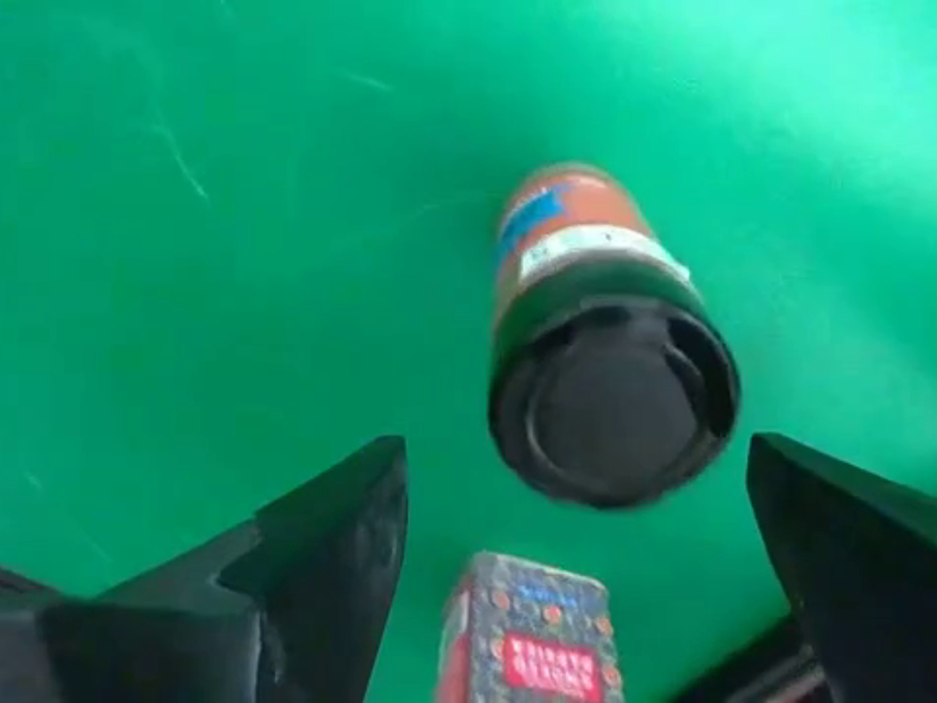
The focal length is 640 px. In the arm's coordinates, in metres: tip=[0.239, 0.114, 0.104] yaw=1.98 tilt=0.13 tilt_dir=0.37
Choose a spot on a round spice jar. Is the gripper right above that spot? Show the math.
Round spice jar: at (613, 372)
Going straight down, the gripper lands at: (584, 461)
Error right in the picture ~ 0.004 m
Error up in the picture ~ 0.017 m
Picture right, in the arm's axes = (cos(yaw), sin(yaw)) = (cos(1.98), sin(1.98)) = (-0.398, 0.917)
Picture up, in the arm's axes = (-sin(yaw), cos(yaw)) = (-0.917, -0.398)
Move = error right * picture right + error up * picture up = 0.004 * (-0.398, 0.917) + 0.017 * (-0.917, -0.398) = (-0.017, -0.003) m
New position = tip + move = (0.239, 0.114) + (-0.017, -0.003) = (0.222, 0.111) m
Distance to move = sqrt((-0.017)**2 + (-0.003)**2) = 0.017 m
Lined up (within 0.02 m)? 0.017 < 0.02, so yes
